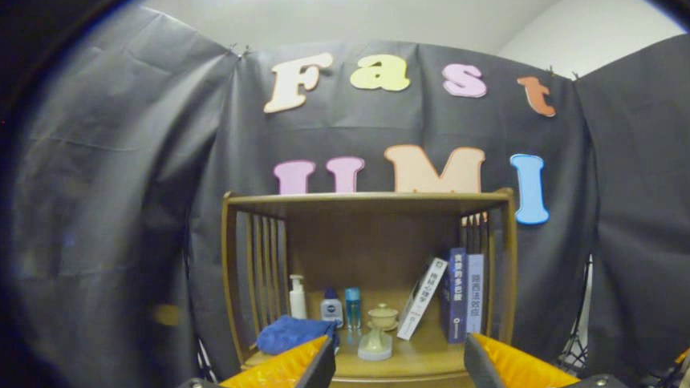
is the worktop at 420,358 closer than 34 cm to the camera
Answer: No
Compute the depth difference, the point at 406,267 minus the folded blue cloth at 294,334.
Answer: About 25.9 cm
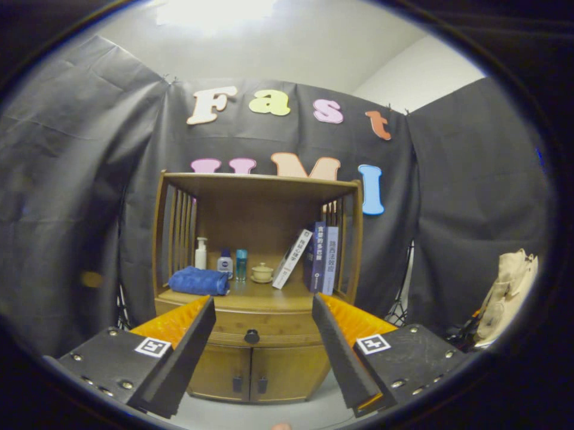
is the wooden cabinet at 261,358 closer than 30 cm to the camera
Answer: No
